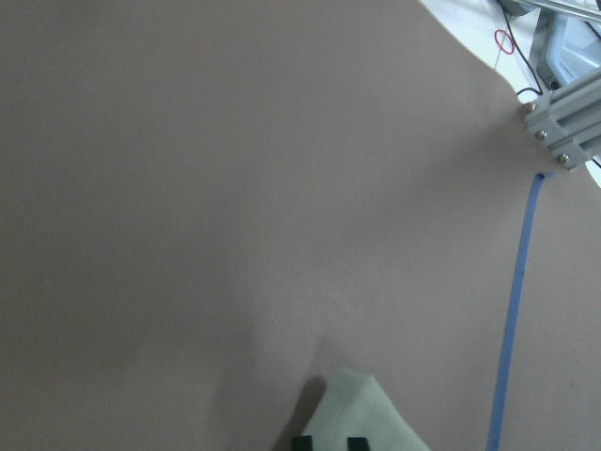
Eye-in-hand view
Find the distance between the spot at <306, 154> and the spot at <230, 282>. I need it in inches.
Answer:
3.7 in
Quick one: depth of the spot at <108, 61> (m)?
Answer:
0.218 m
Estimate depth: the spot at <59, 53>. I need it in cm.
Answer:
20.7 cm
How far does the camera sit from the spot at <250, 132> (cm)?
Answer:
24.7 cm
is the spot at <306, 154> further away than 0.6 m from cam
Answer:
no
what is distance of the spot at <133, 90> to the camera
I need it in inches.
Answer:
8.7 in
